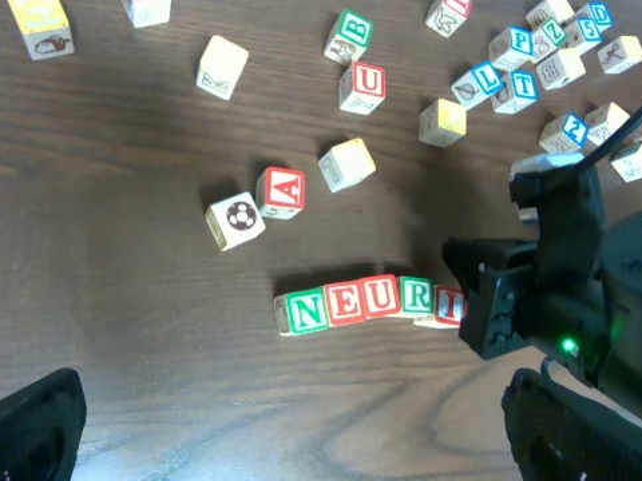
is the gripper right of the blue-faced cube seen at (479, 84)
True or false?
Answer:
False
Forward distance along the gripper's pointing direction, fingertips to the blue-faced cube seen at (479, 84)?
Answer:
Estimated 36.6 cm.
